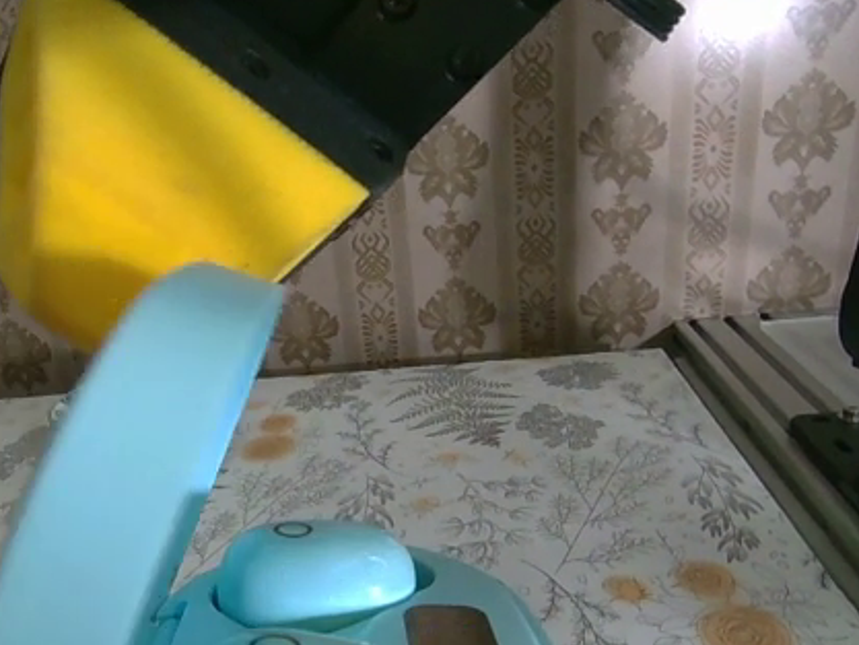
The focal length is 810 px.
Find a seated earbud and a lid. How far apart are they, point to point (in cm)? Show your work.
Seated earbud: at (312, 575), depth: about 8.4 cm
Lid: at (128, 470), depth: about 5.5 cm
Offset in the image plane: about 1.7 cm
Depth offset = 8.4 - 5.5 = 2.9 cm
Total distance = sqrt(offset in the image plane^2 + depth offset^2) = sqrt(1.7^2 + 2.9^2) = 3.4 cm
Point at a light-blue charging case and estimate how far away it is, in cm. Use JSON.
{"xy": [87, 641], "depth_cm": 5.2}
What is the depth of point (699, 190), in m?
0.651
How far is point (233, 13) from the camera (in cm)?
13.0
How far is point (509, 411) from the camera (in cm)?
58.2
